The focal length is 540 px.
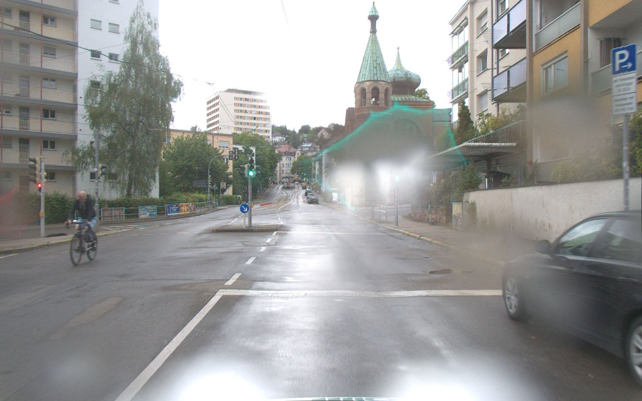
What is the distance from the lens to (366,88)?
221 ft

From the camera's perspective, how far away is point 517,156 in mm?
26674

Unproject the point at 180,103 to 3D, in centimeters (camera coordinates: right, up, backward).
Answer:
(-1422, 871, -5251)

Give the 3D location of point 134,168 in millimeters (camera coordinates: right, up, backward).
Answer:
(-16456, 2360, -46336)

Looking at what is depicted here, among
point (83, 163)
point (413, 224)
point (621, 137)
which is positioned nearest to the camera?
point (621, 137)

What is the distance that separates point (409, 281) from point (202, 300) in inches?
146

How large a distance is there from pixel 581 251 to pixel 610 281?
27.6 inches

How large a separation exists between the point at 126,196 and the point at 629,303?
4388cm

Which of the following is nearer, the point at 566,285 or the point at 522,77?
the point at 566,285

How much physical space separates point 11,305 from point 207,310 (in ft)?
9.32

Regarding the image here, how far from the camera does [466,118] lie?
111ft

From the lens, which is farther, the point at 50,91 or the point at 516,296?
the point at 50,91

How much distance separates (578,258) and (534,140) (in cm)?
1982

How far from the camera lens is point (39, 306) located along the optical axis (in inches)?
289

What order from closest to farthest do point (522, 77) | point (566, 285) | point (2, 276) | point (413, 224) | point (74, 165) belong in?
1. point (566, 285)
2. point (2, 276)
3. point (522, 77)
4. point (413, 224)
5. point (74, 165)

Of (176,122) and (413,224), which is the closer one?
(413,224)

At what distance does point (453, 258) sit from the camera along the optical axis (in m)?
13.5

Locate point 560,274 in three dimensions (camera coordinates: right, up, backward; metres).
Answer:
(2.49, -0.78, -5.74)

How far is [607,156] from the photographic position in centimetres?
1335

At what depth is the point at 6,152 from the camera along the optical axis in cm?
4779

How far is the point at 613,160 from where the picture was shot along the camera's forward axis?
1305 centimetres

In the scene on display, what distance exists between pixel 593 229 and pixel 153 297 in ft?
19.4

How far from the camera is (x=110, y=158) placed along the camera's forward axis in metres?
45.2
